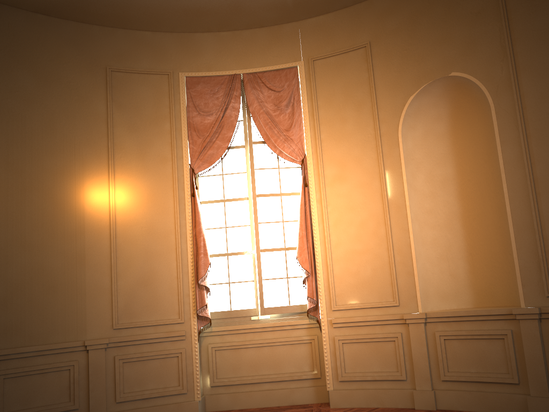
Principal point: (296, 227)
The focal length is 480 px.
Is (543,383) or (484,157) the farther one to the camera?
(484,157)

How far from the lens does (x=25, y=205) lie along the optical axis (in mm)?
4575

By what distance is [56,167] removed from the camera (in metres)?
4.79

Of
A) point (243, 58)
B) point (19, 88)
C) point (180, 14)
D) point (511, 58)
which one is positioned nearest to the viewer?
point (511, 58)

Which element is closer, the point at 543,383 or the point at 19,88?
the point at 543,383

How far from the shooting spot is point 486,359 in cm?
422

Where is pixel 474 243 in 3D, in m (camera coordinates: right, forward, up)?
(1.80, 4.80, -0.16)

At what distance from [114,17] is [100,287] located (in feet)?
9.45

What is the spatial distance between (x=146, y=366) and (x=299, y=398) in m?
1.64

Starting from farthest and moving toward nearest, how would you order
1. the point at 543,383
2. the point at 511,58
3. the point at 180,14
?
the point at 180,14 > the point at 511,58 > the point at 543,383

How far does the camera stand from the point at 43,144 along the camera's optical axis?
4762 mm

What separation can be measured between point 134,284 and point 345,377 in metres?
2.37

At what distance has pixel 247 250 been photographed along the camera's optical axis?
212 inches

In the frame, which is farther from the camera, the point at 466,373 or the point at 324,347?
the point at 324,347

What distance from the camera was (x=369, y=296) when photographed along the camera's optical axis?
4.84m

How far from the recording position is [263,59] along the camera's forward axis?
18.0 ft

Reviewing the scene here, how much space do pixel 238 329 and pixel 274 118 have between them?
2385 millimetres

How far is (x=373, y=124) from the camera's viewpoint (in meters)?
5.01

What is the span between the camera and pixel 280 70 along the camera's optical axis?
17.9 ft

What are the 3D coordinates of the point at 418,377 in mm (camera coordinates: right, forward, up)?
(1162, 4508, -1421)

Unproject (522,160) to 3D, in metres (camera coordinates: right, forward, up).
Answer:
(1.94, 4.08, 0.58)

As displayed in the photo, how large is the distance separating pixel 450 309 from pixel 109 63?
4471mm

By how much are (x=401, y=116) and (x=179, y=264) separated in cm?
278
